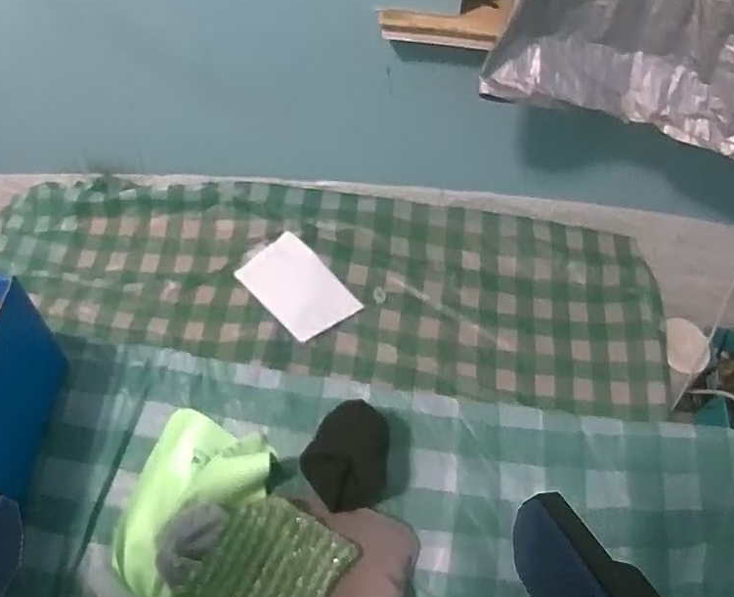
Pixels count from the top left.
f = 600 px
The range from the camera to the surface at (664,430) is 44 cm.
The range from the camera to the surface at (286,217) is 98 cm.
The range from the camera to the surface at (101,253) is 97 cm.
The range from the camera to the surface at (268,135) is 93 cm.
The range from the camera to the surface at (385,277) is 94 cm.
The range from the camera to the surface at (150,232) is 99 cm.
